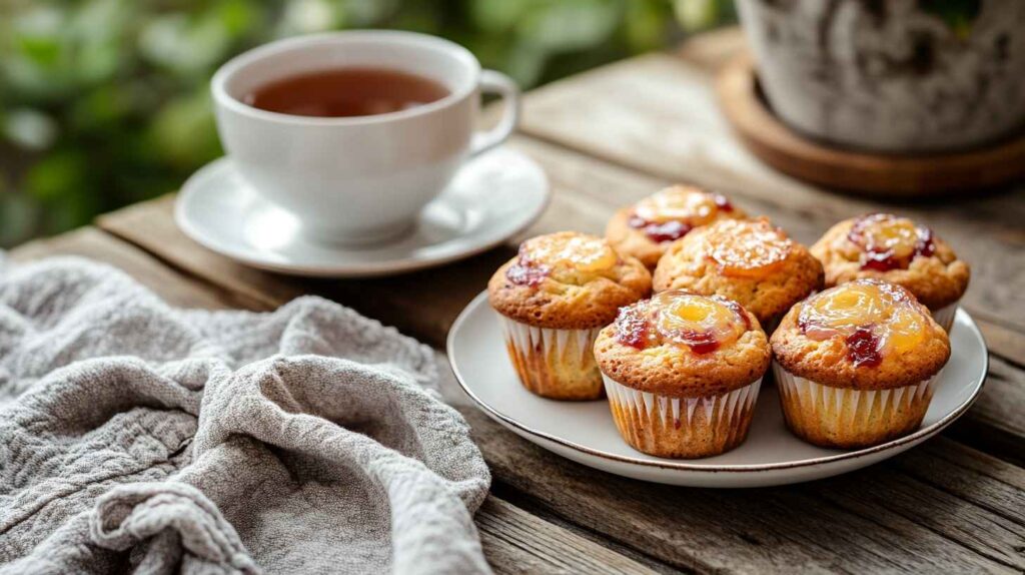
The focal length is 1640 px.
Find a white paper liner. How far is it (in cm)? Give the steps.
Pixel: (850, 410)
Endpoints: (782, 406), (924, 414)
Size in the image = sqrt((924 - 782)^2 + (414 - 406)^2) = 142 px
Real size ≈ 5.4 cm
Depth = focal length * real size / size in the image = 1640 * 5.4 / 142 = 62.4 cm
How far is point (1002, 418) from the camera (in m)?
0.67
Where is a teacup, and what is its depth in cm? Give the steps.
Pixel: (358, 147)
Endpoints: (223, 144), (516, 117)
Size in the image = sqrt((516 - 223)^2 + (144 - 117)^2) = 294 px
Real size ≈ 14.2 cm
Depth = focal length * real size / size in the image = 1640 * 14.2 / 294 = 79.2 cm
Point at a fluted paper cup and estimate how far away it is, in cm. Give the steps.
Pixel: (682, 419)
Endpoints: (612, 417), (750, 424)
Size in the image = sqrt((750 - 612)^2 + (424 - 417)^2) = 138 px
Real size ≈ 5.3 cm
Depth = focal length * real size / size in the image = 1640 * 5.3 / 138 = 63.0 cm
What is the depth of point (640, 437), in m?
0.63
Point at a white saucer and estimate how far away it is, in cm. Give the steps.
Pixel: (723, 470)
Endpoints: (460, 384), (948, 425)
Size in the image = sqrt((948 - 460)^2 + (425 - 384)^2) = 490 px
Real size ≈ 19.5 cm
Depth = focal length * real size / size in the image = 1640 * 19.5 / 490 = 65.3 cm
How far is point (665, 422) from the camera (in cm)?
62.4
